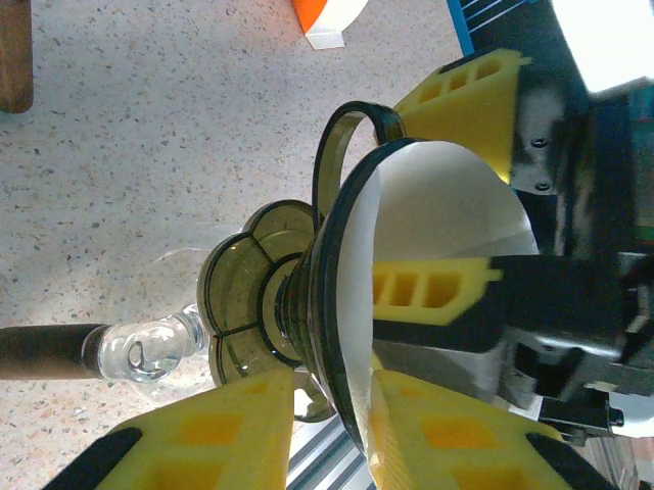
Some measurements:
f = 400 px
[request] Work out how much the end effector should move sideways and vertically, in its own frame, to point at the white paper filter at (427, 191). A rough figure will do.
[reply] right: 3 cm, up: 3 cm
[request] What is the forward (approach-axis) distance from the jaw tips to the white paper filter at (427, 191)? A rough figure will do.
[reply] roughly 5 cm
